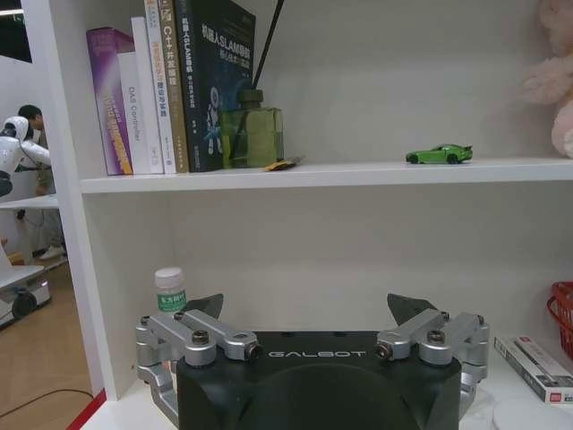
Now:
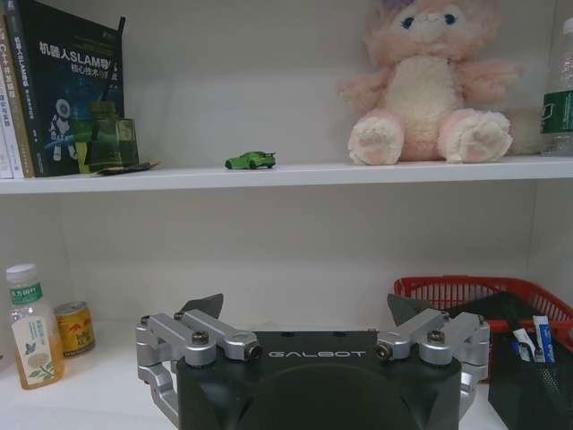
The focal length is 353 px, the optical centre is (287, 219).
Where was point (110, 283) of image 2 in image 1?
[221, 287]
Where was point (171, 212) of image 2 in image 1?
[296, 212]
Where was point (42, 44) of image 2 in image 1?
[204, 27]
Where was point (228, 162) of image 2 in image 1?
[414, 156]
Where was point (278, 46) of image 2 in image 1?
[433, 31]
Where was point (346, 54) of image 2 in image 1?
[510, 39]
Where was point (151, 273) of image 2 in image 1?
[269, 277]
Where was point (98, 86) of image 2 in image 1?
[235, 74]
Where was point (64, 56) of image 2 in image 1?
[216, 41]
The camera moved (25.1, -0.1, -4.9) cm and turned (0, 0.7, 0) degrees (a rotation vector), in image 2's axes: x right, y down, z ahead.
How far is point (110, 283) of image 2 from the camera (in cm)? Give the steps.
Match in image 1: (221, 287)
Lens distortion: small
Without the rotation = (221, 287) rotated by (0, -0.7, 0) degrees = (217, 287)
Disparity in x = 217 − 110 = 107 px
Pixels from centre = 217 − 287 = -70 px
Depth = (focal length × move right − pixels from centre × move ahead) / disparity = (353 × 25.1 − (-70) × (-4.9)) / 107 = (8860.3 − 343) / 107 = 8517.3 / 107 = 79.6 cm
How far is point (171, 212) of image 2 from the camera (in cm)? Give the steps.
Match in image 1: (296, 212)
Lens distortion: small
Without the rotation = (296, 212) rotated by (0, -0.7, 0) degrees = (292, 212)
Disparity in x = 292 − 171 = 121 px
Pixels from centre = 292 − 287 = 5 px
Depth = (focal length × move right − pixels from centre × move ahead) / disparity = (353 × 25.1 − 5 × (-4.9)) / 121 = (8860.3 − (-24.5)) / 121 = 8884.8 / 121 = 73.4 cm
